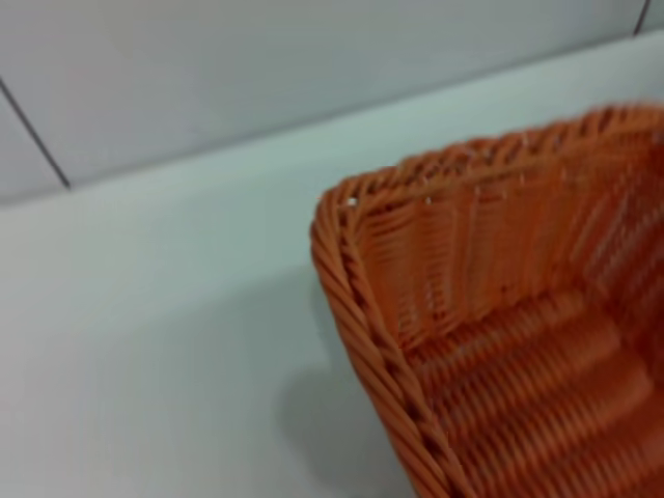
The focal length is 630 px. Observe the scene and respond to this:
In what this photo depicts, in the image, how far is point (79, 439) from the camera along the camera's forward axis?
324mm

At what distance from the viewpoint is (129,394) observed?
1.102ft

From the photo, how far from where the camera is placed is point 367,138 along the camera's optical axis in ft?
1.428

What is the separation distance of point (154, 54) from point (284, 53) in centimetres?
8.3

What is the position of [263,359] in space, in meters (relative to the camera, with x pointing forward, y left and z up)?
(0.342, 0.034, -0.058)

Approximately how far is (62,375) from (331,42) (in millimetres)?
263

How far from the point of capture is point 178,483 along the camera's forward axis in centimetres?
30.9

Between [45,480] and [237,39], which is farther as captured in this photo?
[237,39]

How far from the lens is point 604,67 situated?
47.1cm

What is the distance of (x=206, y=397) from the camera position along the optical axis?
1.091 ft

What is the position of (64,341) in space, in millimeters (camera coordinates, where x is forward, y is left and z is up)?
(356, 145, -50)

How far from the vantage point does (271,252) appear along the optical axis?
14.84 inches

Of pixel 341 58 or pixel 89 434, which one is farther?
pixel 341 58

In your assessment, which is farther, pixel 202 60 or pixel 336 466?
pixel 202 60

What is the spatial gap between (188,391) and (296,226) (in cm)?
11.8

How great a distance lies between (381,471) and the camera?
1.028 ft

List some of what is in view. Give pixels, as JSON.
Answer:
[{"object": "orange basket", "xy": [488, 311]}]

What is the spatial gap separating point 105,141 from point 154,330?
0.152 m
